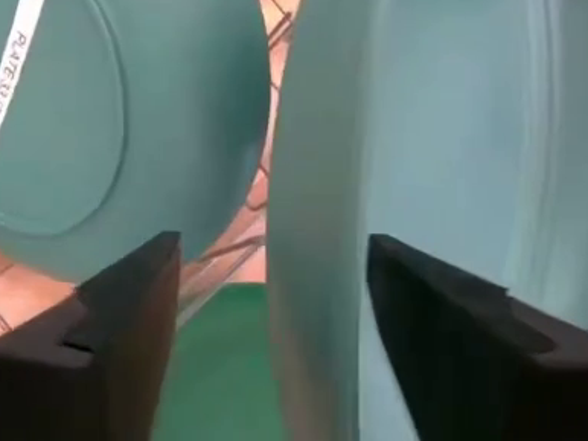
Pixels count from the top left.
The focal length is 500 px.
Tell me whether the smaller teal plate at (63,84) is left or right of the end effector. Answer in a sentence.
I'd say left.
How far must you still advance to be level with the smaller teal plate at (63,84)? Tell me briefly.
12.0 cm.
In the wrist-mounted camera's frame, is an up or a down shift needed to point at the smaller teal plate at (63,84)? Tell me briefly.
Up, in the camera frame.
